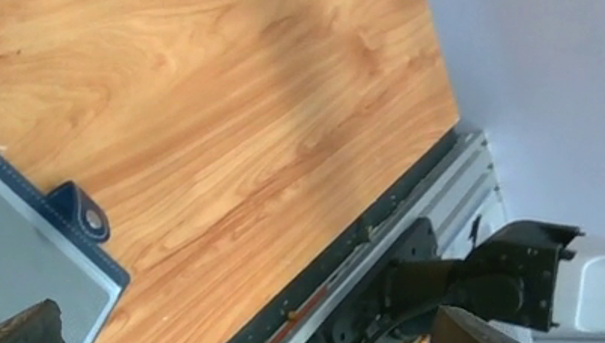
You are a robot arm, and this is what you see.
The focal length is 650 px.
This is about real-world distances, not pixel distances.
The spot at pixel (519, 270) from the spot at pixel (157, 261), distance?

26.0 cm.

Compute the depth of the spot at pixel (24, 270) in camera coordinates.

28.2 cm.

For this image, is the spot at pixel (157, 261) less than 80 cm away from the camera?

Yes.

